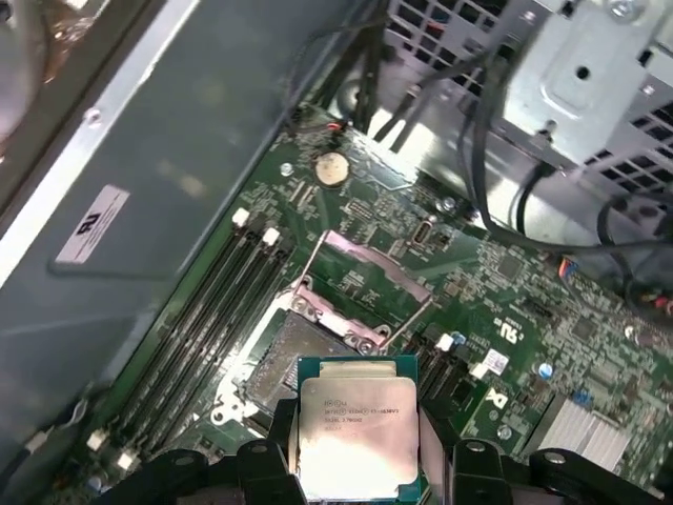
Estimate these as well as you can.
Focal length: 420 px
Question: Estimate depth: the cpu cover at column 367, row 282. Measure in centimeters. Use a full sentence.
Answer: From the viewpoint of this photo, the cpu cover at column 367, row 282 is 25.2 cm away.

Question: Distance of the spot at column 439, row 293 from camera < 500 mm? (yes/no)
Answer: yes

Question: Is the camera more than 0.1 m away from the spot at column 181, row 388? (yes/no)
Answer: yes

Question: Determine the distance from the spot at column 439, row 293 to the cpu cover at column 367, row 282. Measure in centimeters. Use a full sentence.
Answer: Measured point to point, the spot at column 439, row 293 and the cpu cover at column 367, row 282 are 4.4 cm apart.

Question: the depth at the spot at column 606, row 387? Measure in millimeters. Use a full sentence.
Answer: Relative to the camera, the spot at column 606, row 387 sits at a depth of 250 mm.

